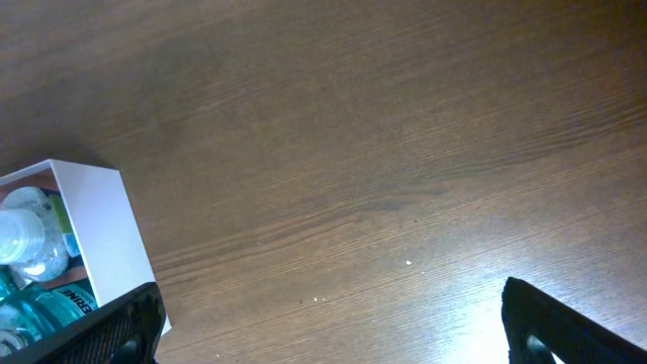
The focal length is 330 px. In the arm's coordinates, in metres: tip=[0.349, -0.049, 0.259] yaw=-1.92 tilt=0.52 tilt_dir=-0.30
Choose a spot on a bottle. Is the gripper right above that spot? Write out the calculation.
Bottle: pixel (38, 246)
Going straight down, the gripper lands at: (329, 235)
Gap right in the image ≈ -0.231 m
Gap up in the image ≈ -0.002 m
Image right, in the arm's axes = (cos(yaw), sin(yaw)) = (cos(-1.92), sin(-1.92)) = (-0.342, -0.940)
Image up, in the arm's axes = (-sin(yaw), cos(yaw)) = (0.940, -0.342)
Move = gap right × image right + gap up × image up = -0.231 × (-0.342, -0.940) + (-0.002) × (0.940, -0.342) = (0.077, 0.218) m
Goal = tip + move = (0.349, -0.049) + (0.077, 0.218) = (0.426, 0.169) m
Length of the move = √(0.077² + 0.218²) = 0.231 m
Lined up (within 0.02 m)? 0.231 ≥ 0.02, so no
